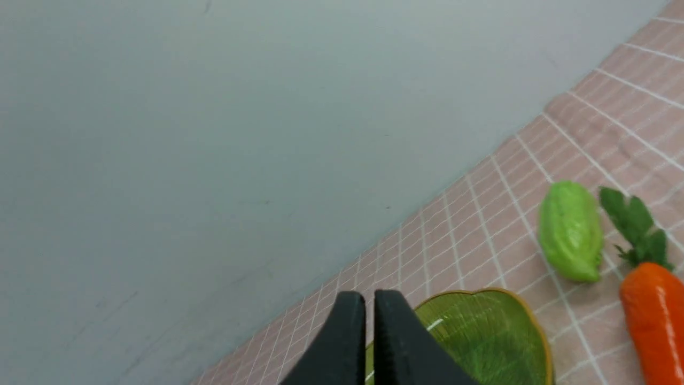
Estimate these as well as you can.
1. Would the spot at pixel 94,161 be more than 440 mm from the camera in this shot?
Yes.
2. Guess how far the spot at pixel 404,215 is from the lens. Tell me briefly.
It's about 811 mm away.
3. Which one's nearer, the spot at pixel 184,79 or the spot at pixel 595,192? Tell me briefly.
The spot at pixel 595,192 is closer.
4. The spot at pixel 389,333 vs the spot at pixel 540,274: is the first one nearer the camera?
Yes.
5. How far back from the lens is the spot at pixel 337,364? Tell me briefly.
Maybe 82 mm.
